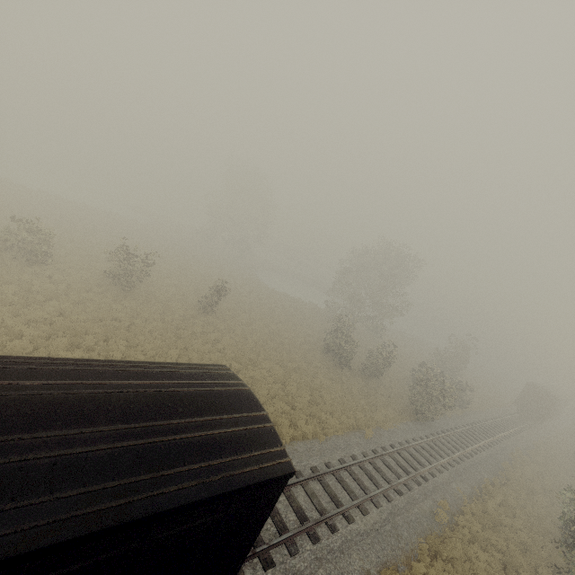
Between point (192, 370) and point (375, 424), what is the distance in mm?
17318

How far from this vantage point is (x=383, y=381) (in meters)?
28.4

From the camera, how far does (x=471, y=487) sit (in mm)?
17656

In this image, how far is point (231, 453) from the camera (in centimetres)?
518

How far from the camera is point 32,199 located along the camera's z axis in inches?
1273

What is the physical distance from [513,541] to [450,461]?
4.63 meters

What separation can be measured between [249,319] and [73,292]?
566 inches

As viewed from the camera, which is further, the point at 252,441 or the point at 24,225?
the point at 24,225

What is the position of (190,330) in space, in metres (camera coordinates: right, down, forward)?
(-6.84, 3.00, 20.19)

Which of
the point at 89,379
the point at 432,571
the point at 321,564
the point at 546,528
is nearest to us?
the point at 89,379

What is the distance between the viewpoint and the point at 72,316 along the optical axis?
15.6 meters

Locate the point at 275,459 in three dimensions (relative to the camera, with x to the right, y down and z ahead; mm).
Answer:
(-236, 3343, 5586)

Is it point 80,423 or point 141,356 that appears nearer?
point 80,423

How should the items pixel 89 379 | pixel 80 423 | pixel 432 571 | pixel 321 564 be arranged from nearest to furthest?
pixel 80 423 < pixel 89 379 < pixel 321 564 < pixel 432 571

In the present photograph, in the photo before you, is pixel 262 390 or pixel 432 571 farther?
pixel 262 390
